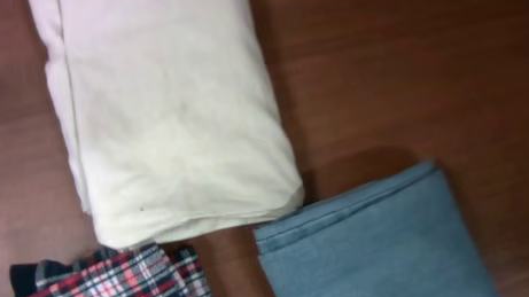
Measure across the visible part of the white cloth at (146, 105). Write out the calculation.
Physical size ~ 17.6 cm
Edge pixels: (62, 129), (267, 73)
Size in the image = sqrt((267 - 62)**2 + (129 - 73)**2) = 213 px
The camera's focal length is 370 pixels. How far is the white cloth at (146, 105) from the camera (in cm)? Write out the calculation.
Depth = focal length * physical size / size in the image = 370 * 17.6 / 213 = 30.6 cm
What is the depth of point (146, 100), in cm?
30.4
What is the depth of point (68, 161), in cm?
33.5
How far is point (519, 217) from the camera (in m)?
0.36
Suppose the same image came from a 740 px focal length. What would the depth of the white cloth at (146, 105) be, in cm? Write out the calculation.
Depth = focal length * physical size / size in the image = 740 * 17.6 / 213 = 61.1 cm
